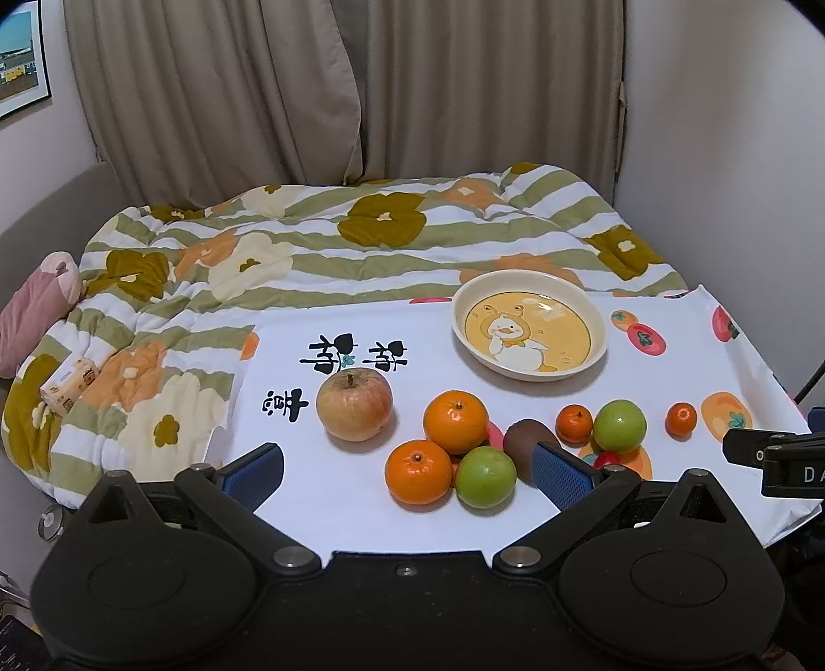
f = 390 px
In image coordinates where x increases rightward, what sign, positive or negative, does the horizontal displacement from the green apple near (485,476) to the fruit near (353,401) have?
negative
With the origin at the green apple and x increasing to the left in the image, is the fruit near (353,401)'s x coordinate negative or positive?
positive
